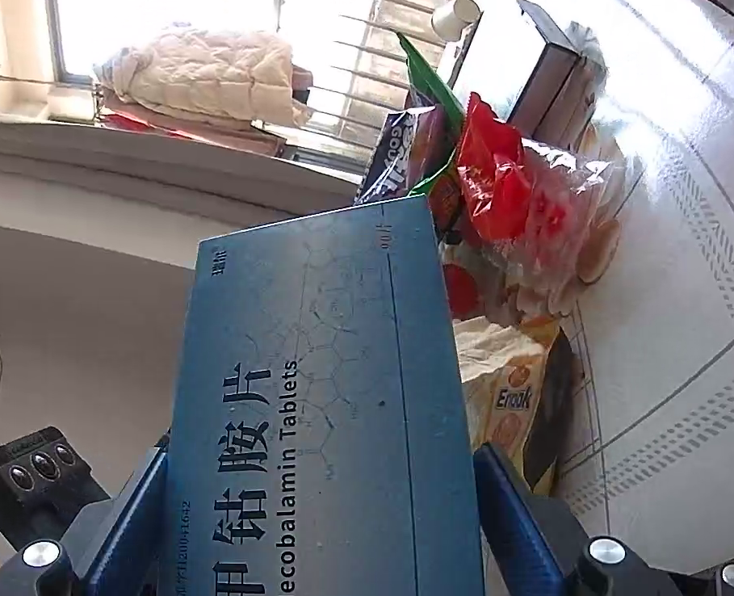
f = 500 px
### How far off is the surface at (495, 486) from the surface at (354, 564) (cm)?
3.4

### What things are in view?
A blue medicine box between gripper jaws, colourful snack packets, red and clear plastic packaging, a cream quilted item by the window, metal bars and a tiled floor are in view.

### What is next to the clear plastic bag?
A red plastic wrapper is right next to the clear plastic bag.

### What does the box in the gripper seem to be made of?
Thin cardboard

